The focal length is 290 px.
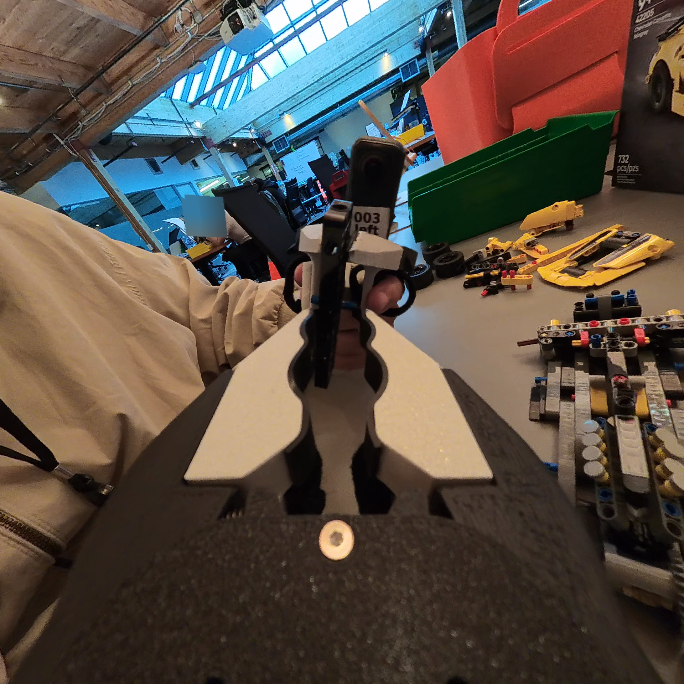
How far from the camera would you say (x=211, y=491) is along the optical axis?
0.061 meters

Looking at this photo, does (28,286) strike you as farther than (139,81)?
No

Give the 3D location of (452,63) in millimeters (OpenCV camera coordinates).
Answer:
(233, -587, 606)

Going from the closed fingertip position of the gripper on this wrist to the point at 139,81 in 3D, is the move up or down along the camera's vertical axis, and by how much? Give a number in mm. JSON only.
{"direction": "up", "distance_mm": 3555}

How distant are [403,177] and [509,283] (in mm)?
1333

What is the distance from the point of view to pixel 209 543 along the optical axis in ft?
0.161

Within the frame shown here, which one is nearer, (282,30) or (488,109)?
(488,109)

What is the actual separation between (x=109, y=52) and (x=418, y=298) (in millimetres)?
6055

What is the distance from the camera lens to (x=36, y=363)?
0.252m

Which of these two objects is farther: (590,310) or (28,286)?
(28,286)

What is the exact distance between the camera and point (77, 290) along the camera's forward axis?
0.997ft

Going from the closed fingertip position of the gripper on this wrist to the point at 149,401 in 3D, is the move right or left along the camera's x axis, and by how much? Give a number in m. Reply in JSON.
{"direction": "left", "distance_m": 0.209}

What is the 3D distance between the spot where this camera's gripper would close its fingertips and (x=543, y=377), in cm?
17.2

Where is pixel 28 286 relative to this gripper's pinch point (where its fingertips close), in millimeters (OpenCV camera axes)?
(-289, -36, 113)

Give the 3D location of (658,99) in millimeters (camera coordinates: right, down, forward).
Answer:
(374, -286, 339)

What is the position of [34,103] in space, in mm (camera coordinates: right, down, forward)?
(-4170, -3242, 3895)

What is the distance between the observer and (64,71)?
3661mm

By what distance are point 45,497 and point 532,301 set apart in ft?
1.555

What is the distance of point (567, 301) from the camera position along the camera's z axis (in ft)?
0.932

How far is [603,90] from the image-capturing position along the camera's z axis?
0.538 metres

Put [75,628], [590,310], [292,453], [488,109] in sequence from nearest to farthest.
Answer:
[75,628] → [292,453] → [590,310] → [488,109]

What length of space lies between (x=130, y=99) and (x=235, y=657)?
628.1cm

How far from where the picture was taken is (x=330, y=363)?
149 mm

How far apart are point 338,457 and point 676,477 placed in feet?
0.636

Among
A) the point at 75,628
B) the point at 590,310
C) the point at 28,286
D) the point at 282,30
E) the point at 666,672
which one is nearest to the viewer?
the point at 75,628

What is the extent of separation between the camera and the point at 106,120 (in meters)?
4.322

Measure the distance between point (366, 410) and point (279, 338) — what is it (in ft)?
0.603
